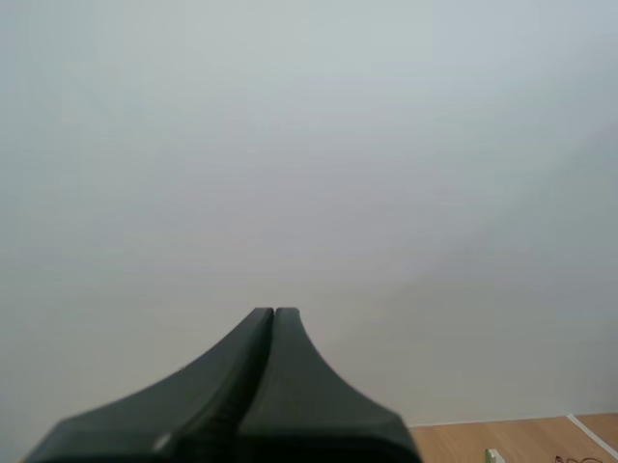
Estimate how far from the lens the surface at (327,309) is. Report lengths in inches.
The camera is 21.1in from the surface at (327,309).
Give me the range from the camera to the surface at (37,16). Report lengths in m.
The camera is 0.435m from the surface at (37,16).
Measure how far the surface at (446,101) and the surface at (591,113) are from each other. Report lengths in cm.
Close to 21.7cm.
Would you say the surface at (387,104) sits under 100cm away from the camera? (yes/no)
yes
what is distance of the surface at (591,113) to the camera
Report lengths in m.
0.530m.
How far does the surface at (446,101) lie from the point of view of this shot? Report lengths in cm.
Roughly 50.5cm from the viewpoint.
